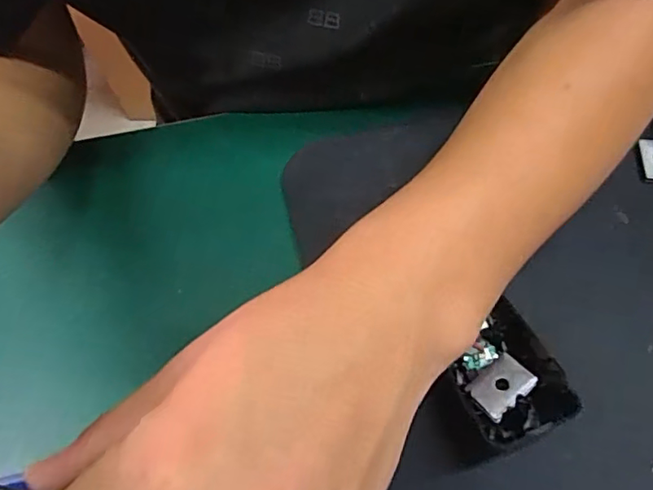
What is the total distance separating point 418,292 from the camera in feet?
0.579

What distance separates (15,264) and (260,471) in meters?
0.240

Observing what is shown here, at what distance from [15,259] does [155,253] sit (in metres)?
0.077

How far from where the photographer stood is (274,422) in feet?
0.477

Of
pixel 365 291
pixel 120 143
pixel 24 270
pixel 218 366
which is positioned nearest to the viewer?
pixel 218 366

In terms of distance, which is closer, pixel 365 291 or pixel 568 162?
pixel 365 291

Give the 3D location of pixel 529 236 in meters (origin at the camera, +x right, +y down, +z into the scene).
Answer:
(0.078, -0.004, 0.207)

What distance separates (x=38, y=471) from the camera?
0.595 ft

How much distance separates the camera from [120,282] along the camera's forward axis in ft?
1.017

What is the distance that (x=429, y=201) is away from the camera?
0.628 feet

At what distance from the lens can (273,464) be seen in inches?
5.57

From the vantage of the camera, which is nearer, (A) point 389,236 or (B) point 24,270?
(A) point 389,236

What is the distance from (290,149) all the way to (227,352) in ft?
0.657

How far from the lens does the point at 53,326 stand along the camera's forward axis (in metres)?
0.299

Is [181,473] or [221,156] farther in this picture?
[221,156]

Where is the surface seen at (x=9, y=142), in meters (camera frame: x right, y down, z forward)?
(-0.144, -0.047, 0.249)

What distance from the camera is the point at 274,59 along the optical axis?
0.977 feet

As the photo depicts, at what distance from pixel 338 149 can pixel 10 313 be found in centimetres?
20.2

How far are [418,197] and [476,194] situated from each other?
0.067 ft

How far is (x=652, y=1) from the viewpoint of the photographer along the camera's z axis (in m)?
0.223

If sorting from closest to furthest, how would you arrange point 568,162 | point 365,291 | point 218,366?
point 218,366 → point 365,291 → point 568,162

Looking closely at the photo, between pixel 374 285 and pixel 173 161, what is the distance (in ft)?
0.679

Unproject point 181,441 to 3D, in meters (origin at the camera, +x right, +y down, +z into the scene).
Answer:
(-0.034, 0.046, 0.136)
